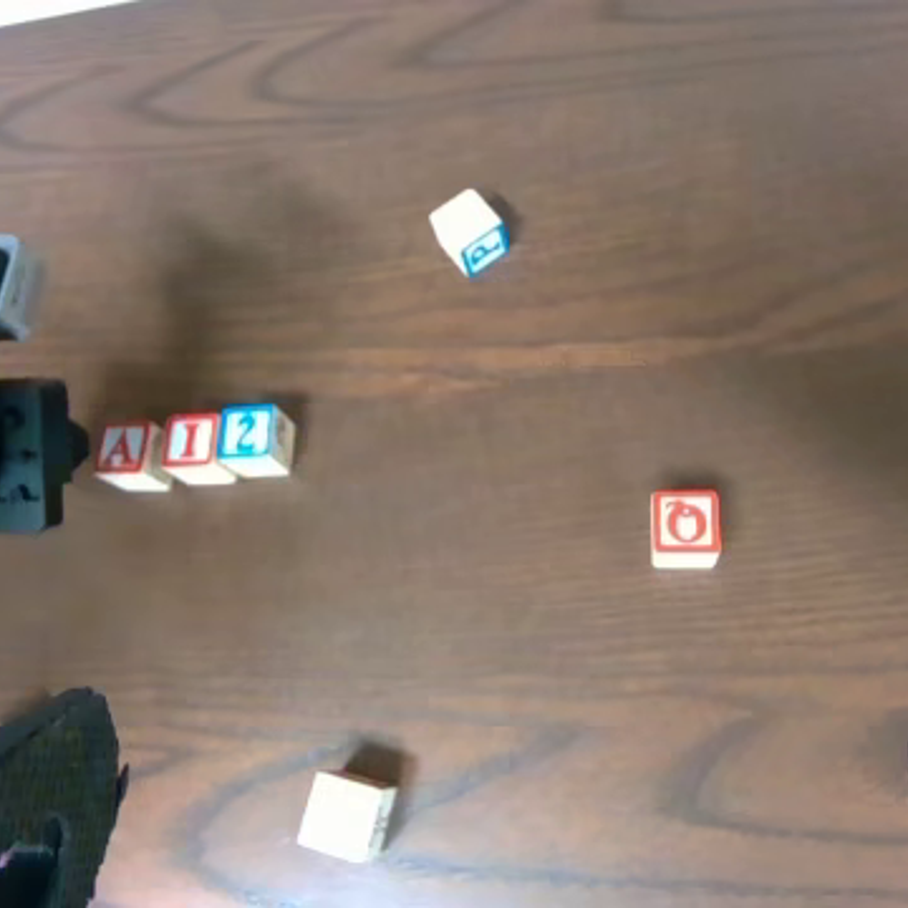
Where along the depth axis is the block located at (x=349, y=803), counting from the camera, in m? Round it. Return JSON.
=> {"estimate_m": 0.36}
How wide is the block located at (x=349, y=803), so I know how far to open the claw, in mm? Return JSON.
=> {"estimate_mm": 35}
